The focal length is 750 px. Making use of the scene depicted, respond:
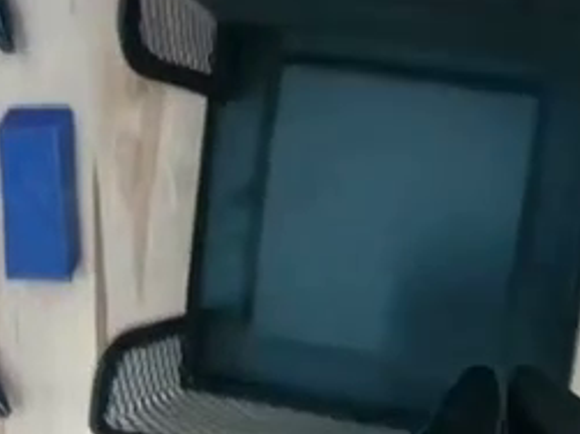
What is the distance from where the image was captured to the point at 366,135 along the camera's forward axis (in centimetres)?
19.6

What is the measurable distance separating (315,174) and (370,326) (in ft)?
0.140

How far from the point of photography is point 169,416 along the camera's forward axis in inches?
8.31

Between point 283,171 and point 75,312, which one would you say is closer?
point 283,171

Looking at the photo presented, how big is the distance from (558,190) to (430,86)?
41mm

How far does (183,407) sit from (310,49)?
0.102 meters

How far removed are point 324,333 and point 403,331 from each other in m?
0.022

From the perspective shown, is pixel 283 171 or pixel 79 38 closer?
pixel 283 171

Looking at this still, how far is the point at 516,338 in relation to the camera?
0.181 meters

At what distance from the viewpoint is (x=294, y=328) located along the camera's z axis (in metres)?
0.204

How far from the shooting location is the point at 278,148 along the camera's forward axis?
20.7cm

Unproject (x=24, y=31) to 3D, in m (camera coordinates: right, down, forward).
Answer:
(-0.073, -0.052, 0.238)

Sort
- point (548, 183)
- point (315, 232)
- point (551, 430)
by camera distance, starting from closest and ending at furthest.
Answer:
point (551, 430) → point (548, 183) → point (315, 232)

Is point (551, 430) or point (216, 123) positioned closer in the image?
point (551, 430)

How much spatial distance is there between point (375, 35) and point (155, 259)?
0.294ft

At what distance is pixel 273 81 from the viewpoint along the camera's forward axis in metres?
0.207

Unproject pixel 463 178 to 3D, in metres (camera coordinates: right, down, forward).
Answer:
(0.044, -0.010, 0.187)

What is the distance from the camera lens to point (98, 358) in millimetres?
234

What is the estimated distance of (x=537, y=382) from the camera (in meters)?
0.093

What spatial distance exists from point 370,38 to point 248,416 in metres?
0.105

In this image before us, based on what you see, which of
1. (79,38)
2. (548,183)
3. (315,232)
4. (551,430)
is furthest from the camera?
(79,38)

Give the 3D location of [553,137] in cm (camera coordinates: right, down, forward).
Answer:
(6.5, -2.0, 17.9)

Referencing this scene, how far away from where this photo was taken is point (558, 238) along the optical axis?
180 mm
